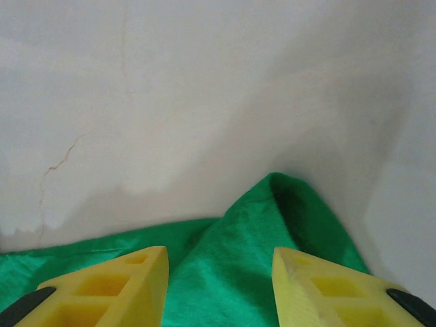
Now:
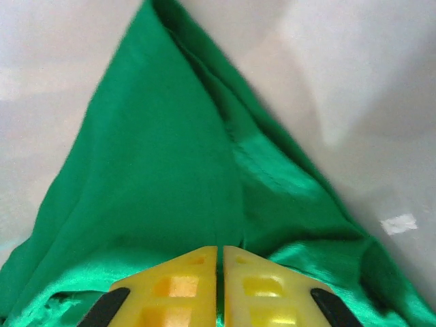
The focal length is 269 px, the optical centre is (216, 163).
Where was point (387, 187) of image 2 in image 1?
out of view
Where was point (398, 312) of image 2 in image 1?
out of view
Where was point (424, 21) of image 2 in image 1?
out of view
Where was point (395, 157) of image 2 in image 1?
out of view
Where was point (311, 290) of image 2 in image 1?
on the gripper
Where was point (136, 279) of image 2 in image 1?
on the gripper
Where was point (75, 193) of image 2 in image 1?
out of view
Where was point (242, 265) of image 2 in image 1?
on the gripper
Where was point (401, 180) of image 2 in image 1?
out of view
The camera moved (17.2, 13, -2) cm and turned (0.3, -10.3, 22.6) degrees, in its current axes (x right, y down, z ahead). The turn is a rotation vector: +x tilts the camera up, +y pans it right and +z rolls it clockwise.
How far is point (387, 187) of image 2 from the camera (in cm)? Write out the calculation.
Match in image 1: out of view, so can't triangulate
Depth ≈ 9.5 cm
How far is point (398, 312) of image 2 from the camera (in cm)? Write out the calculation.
Match in image 1: out of view, so can't triangulate
Depth ≈ 9.8 cm
